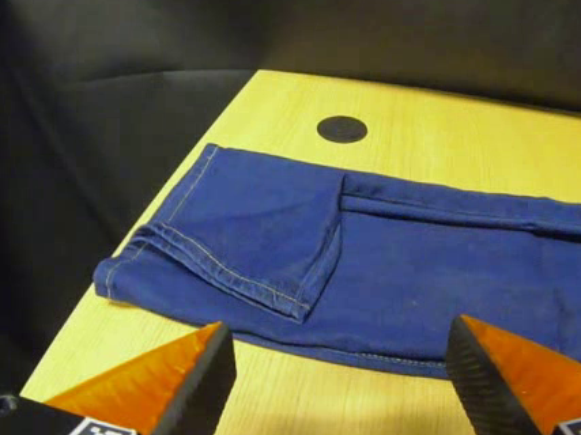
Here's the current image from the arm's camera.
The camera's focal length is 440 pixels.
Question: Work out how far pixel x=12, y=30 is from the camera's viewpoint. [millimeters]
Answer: around 430 mm

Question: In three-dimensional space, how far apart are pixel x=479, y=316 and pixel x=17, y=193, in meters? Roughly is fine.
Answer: around 0.57 m

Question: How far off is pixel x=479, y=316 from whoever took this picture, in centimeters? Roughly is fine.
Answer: around 25 cm

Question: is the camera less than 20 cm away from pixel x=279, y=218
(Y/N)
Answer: N

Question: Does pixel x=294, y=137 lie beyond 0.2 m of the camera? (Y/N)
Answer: Y

